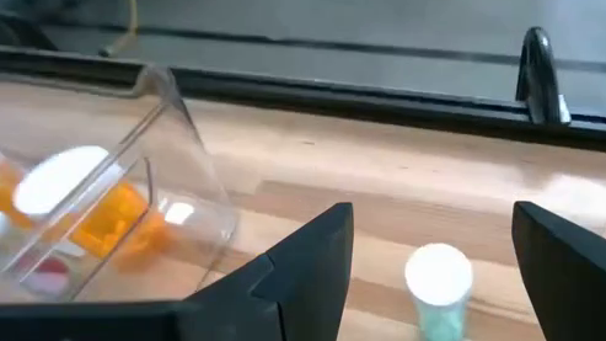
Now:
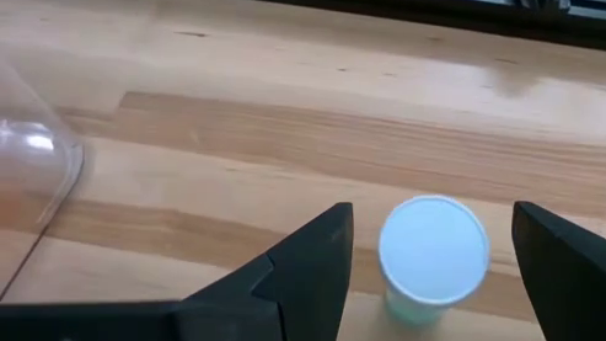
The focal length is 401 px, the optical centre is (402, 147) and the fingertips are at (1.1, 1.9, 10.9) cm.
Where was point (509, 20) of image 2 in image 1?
[528, 131]
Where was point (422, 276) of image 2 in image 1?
[433, 287]
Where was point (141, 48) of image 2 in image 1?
[272, 152]
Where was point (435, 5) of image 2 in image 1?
[471, 121]
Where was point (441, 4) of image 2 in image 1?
[474, 121]
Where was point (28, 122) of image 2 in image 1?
[208, 197]
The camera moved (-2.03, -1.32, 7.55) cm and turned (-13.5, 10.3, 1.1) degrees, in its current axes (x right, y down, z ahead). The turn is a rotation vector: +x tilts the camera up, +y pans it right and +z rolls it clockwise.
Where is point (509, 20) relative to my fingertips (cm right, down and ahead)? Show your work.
Same point in image 1: (528, 131)
Lens distortion: small
Corrected for the turn = (528, 131) rotated by (13.5, -10.3, -1.1) degrees = (454, 34)
Shift in x = 454 - 509 = -55 px
Pixels from centre = 454 - 402 = 52 px
Depth = (focal length * move right - pixels from centre * move ahead) / shift = (401 * (-2.03) - 52 * 7.55) / (-55) = (-814.03 - 392.6) / (-55) = -1206.63 / (-55) = 21.9 cm
Right of the camera = (x - centre x) * depth / focal length = (509 - 402) * 21.9 / 401 = 5.8 cm
Down from the camera = (y - centre y) * depth / focal length = (20 - 147) * 21.9 / 401 = -6.9 cm
From the fingertips = (right, down, depth) - fingertips = (5.8, -6.9, 21.9) - (1.1, 1.9, 10.9) = (4.7, -8.8, 11.0) cm
Would the fingertips close on that exact spot? no
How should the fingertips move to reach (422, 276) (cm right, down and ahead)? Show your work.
Same point in image 1: (433, 287)
Lens distortion: small
Corrected for the turn = (433, 287) rotated by (13.5, -10.3, -1.1) degrees = (362, 187)
Shift in y = 187 - 276 = -89 px
Pixels from centre = 187 - 147 = 40 px
Depth = (focal length * move down - pixels from centre * move ahead) / shift = (401 * (-1.32) - 40 * 7.55) / (-89) = (-529.32 - 302) / (-89) = -831.32 / (-89) = 9.3 cm
Right of the camera = (x - centre x) * depth / focal length = (422 - 402) * 9.3 / 401 = 0.5 cm
Down from the camera = (y - centre y) * depth / focal length = (276 - 147) * 9.3 / 401 = 3.0 cm
From the fingertips = (right, down, depth) - fingertips = (0.5, 3.0, 9.3) - (1.1, 1.9, 10.9) = (-0.6, 1.1, -1.6) cm
Would the fingertips close on that exact spot? yes
